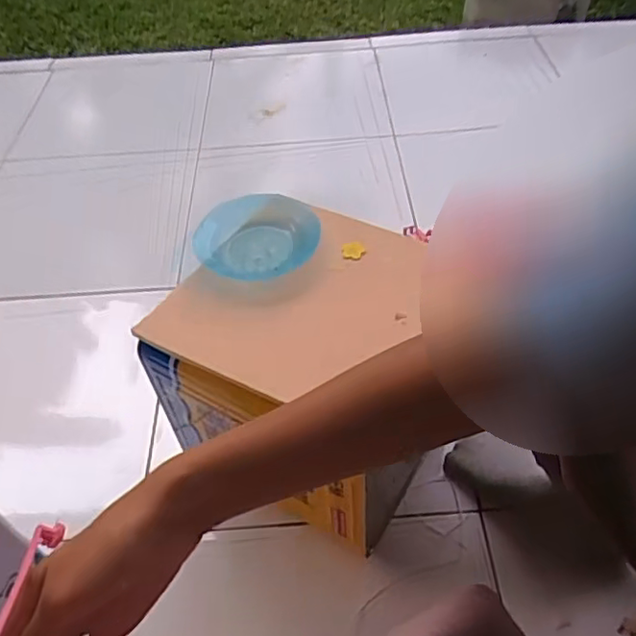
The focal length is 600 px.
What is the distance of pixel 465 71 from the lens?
4.404 ft

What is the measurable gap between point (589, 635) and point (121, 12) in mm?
2311

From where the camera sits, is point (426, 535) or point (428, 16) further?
point (428, 16)

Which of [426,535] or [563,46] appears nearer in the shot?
[426,535]

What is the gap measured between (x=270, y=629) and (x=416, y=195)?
1024 millimetres

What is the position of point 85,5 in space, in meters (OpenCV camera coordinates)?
(-0.813, -1.097, 2.123)

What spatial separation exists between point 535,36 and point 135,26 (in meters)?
1.319

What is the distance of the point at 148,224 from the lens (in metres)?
1.260

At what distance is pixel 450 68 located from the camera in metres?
1.338

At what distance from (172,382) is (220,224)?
167 millimetres

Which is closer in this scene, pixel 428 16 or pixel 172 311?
pixel 172 311

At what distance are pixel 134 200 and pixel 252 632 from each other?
87.9 cm

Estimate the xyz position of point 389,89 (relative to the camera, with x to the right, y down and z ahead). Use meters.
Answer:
(0.145, -0.462, 1.212)

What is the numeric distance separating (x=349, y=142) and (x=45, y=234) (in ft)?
2.103

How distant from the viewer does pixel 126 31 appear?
203.4cm

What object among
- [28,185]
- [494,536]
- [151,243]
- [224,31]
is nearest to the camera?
[494,536]

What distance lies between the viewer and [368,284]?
604 mm

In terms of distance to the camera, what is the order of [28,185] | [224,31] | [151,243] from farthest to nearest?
1. [224,31]
2. [151,243]
3. [28,185]

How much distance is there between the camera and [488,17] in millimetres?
1580

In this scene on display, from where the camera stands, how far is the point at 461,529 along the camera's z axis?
66.8 centimetres

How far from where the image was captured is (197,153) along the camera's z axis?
3.799ft

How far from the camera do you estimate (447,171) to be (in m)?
1.380

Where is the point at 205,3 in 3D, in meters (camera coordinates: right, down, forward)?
(-0.394, -1.100, 2.107)
